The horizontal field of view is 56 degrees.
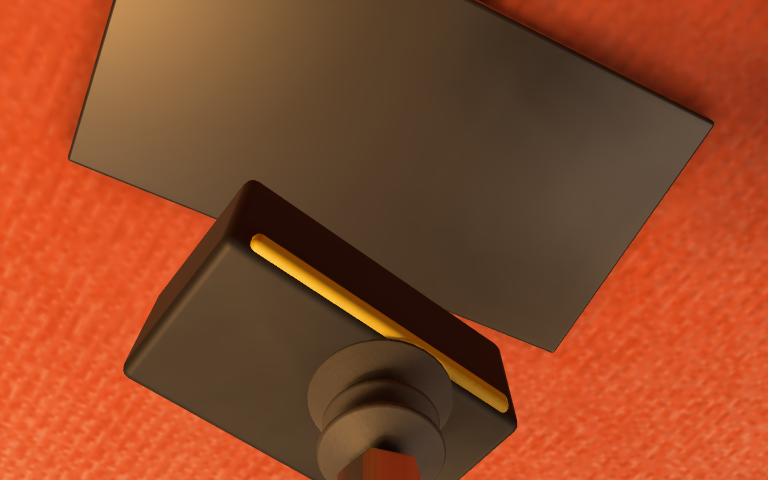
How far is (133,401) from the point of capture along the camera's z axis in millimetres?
374

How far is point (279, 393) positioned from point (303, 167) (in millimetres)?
191

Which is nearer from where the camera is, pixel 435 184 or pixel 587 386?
pixel 435 184

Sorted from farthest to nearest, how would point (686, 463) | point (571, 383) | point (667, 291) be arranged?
point (686, 463) > point (571, 383) > point (667, 291)

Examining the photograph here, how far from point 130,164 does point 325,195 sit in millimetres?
83

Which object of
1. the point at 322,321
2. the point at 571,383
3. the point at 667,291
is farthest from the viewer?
the point at 571,383

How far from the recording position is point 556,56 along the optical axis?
0.28 m

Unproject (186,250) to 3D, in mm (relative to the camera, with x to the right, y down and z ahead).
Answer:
(-92, 5, 334)

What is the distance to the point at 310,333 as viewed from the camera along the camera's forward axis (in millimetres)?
116

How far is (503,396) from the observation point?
12.7 centimetres

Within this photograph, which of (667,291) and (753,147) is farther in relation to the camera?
(667,291)

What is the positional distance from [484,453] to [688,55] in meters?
0.23

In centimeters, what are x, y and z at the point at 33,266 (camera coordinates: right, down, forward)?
(-16.5, 1.2, 33.7)

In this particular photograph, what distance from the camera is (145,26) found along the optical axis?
10.86 inches

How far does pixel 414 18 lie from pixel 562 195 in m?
0.10

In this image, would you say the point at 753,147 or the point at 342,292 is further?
the point at 753,147

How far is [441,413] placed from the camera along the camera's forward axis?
0.398 ft

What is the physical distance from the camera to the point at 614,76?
11.34 inches

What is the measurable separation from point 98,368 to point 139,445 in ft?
0.17

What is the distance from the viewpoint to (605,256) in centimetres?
32.6

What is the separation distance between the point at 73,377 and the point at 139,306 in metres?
0.06

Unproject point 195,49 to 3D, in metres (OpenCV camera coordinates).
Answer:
(-0.074, -0.075, 0.280)

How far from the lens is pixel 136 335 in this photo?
0.36 metres
